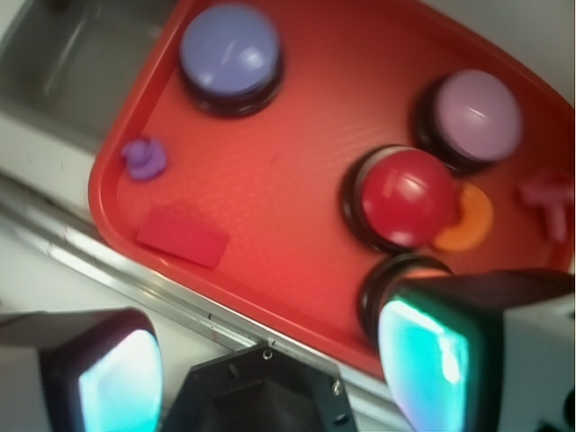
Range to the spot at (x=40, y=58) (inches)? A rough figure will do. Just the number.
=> 10
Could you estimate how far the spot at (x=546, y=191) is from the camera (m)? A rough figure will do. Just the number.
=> 0.23
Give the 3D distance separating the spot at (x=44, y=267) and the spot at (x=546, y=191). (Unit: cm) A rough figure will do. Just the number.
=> 43
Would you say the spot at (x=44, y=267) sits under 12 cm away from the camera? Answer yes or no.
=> no
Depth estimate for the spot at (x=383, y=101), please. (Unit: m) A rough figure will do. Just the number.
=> 0.25
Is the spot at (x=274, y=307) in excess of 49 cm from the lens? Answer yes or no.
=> no
